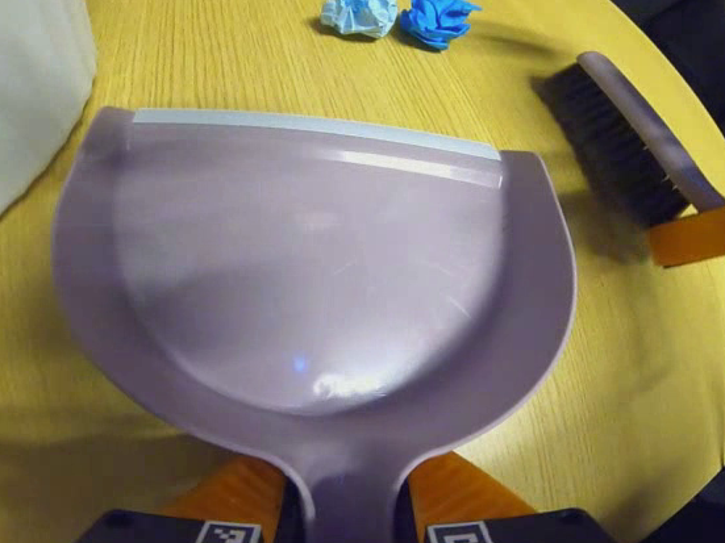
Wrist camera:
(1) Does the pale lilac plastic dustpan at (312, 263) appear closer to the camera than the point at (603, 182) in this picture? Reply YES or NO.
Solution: YES.
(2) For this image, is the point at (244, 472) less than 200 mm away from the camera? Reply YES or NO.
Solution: YES.
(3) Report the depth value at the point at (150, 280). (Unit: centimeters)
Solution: From the viewpoint of this photo, the point at (150, 280) is 14.5 cm away.
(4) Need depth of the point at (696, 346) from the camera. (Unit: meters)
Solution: Looking through the camera, the point at (696, 346) is about 0.230 m away.
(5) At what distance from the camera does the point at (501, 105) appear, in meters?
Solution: Seen from the camera, the point at (501, 105) lies at a depth of 0.240 m.
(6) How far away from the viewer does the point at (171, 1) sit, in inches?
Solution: Looking through the camera, the point at (171, 1) is about 8.1 in away.
